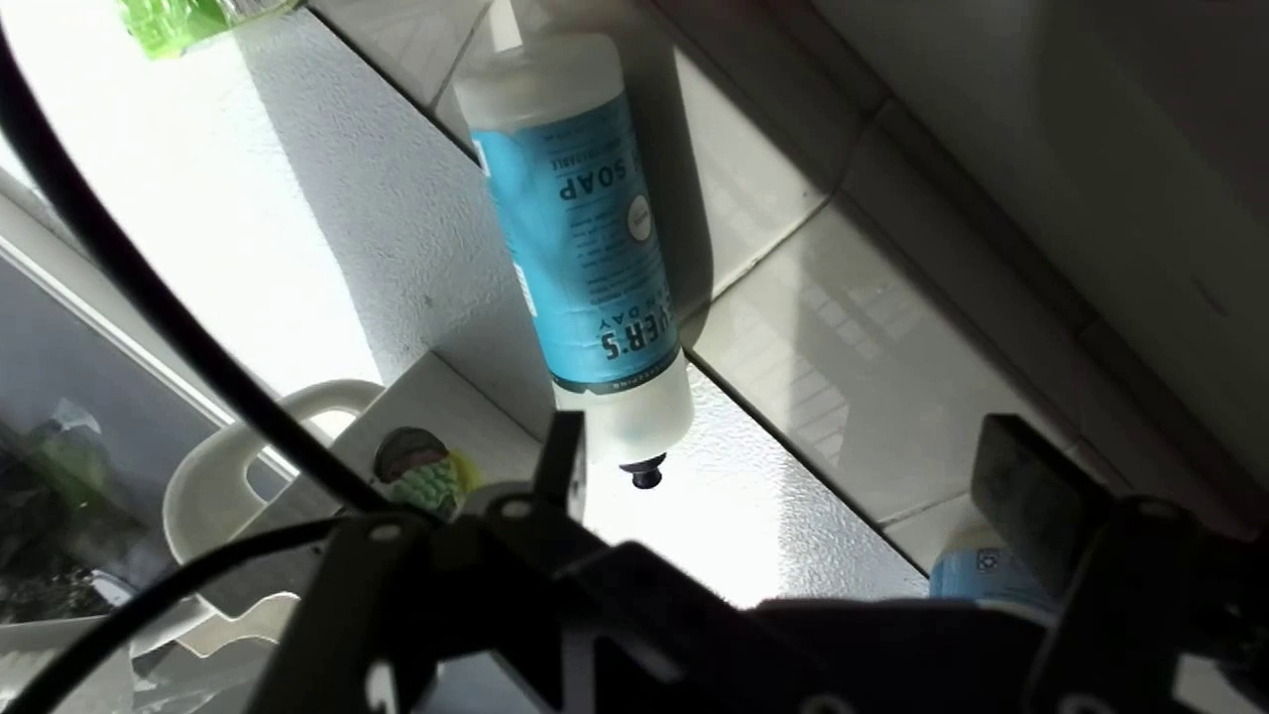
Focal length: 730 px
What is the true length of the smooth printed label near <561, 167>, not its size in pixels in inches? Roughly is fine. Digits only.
4
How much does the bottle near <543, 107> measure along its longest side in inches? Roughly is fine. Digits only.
7
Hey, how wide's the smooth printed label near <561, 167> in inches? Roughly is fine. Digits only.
2
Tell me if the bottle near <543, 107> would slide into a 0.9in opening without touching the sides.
No.
